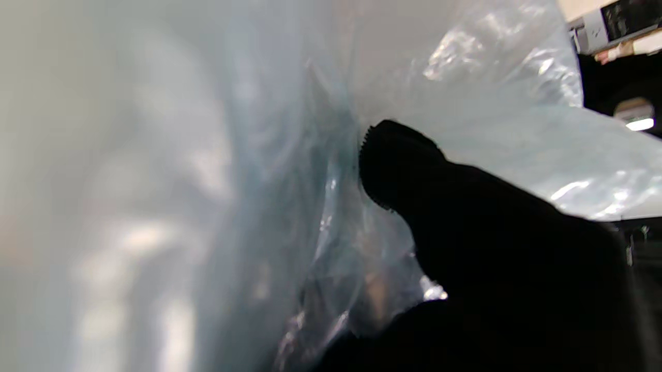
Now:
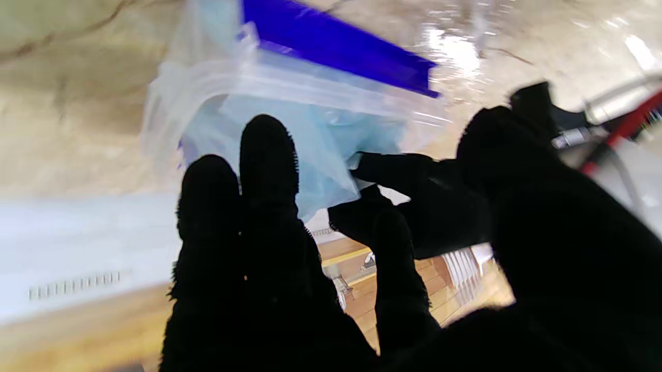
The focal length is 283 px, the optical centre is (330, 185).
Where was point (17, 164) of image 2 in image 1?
out of view
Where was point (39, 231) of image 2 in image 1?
out of view
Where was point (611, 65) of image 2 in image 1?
out of view
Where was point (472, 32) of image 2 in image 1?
out of view
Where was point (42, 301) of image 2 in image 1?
out of view
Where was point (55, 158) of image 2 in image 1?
out of view
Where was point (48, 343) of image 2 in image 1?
out of view
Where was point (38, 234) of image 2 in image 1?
out of view
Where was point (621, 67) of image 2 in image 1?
out of view
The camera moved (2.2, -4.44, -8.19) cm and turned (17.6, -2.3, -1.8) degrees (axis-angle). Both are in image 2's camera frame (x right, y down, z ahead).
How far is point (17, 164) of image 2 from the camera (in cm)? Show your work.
In image 1: out of view, so can't triangulate
Depth by eye ≈ 23.9 cm
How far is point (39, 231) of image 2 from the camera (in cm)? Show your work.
In image 1: out of view, so can't triangulate
Depth by eye ≈ 31.2 cm
